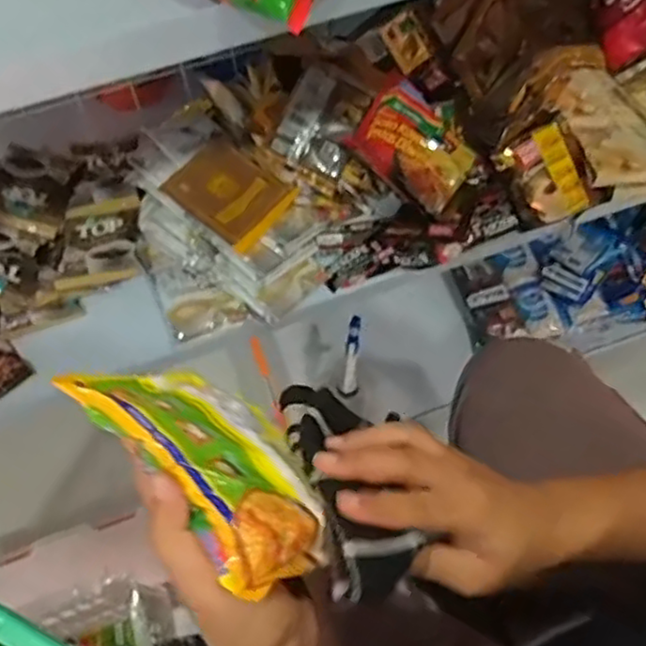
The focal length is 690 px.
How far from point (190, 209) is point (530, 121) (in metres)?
0.380

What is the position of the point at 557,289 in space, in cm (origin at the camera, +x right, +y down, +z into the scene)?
(39.1, -5.6, 114.5)

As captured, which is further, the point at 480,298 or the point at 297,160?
the point at 480,298

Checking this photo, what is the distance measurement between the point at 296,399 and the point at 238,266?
353 millimetres

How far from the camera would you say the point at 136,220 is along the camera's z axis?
77.9cm

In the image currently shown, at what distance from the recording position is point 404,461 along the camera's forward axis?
371mm

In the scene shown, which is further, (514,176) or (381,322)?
(381,322)

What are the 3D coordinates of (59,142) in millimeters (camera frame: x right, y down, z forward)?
(-311, -213, 810)

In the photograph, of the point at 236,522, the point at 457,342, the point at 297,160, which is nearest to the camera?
the point at 236,522

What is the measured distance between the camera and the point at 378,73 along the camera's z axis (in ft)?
2.509

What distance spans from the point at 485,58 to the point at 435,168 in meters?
0.166

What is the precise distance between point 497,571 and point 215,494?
0.168 meters

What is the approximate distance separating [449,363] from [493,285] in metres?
0.156

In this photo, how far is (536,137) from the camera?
735 millimetres

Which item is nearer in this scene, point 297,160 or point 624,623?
point 624,623

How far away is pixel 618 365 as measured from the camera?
1.242m

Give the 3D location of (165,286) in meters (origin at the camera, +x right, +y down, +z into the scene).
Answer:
(-0.172, -0.040, 0.750)

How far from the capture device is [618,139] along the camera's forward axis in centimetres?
79.4

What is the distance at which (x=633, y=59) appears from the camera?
83.2cm

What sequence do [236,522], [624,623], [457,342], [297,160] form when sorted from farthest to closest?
1. [457,342]
2. [297,160]
3. [624,623]
4. [236,522]

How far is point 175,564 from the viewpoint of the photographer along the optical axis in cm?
30.1

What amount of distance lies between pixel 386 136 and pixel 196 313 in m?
0.273

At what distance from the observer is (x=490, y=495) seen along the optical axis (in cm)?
37.9
